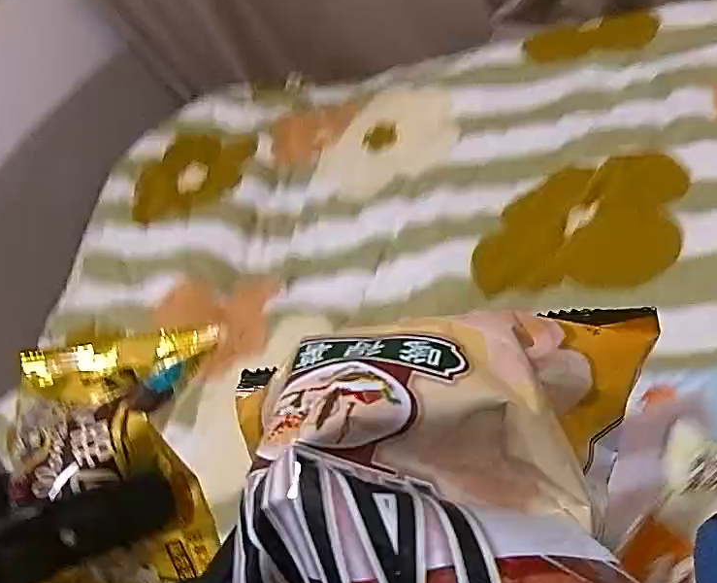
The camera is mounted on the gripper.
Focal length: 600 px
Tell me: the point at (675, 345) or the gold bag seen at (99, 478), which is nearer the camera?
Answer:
The gold bag seen at (99, 478) is in front.
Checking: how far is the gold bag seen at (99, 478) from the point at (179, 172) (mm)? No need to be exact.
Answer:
My estimate is 1183 mm.
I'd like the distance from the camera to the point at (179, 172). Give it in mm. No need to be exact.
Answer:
Approximately 1255 mm.
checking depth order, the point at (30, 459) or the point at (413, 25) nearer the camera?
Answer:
Pretty sure it's the point at (30, 459).
